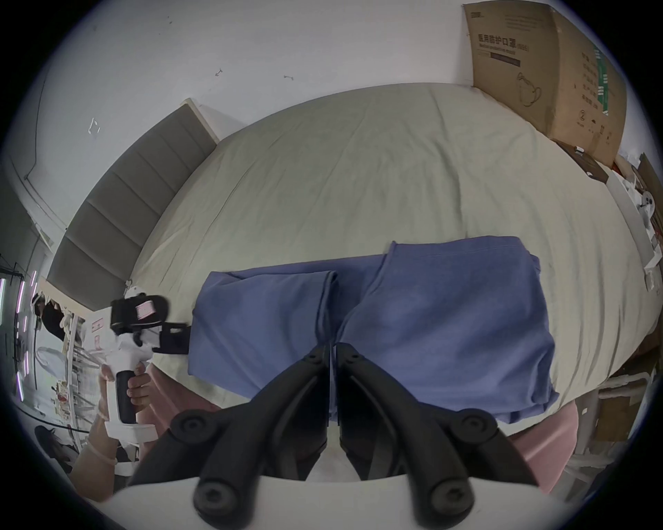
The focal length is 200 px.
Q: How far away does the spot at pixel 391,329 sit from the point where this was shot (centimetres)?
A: The camera is 16.8 cm from the spot at pixel 391,329.
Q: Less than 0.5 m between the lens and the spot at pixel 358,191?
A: yes
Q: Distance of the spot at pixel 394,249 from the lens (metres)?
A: Somewhere near 0.218 m.
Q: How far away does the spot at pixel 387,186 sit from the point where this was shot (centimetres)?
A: I'd estimate 27.6 cm.
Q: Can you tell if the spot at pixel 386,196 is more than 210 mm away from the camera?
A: yes
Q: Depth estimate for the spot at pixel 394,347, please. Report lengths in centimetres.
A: Depth: 15.8 cm.
